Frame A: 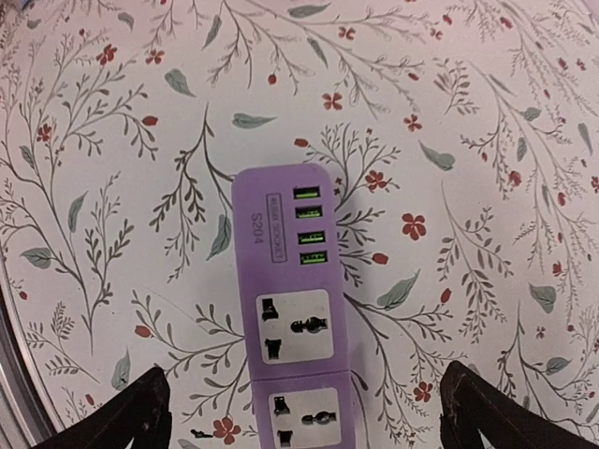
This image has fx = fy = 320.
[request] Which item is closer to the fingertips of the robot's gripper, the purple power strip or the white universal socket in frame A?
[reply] white universal socket
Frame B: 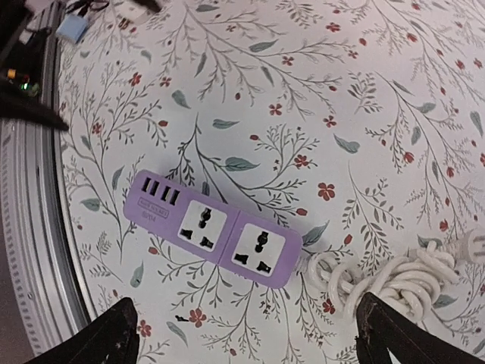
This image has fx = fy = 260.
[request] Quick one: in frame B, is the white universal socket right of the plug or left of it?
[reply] left
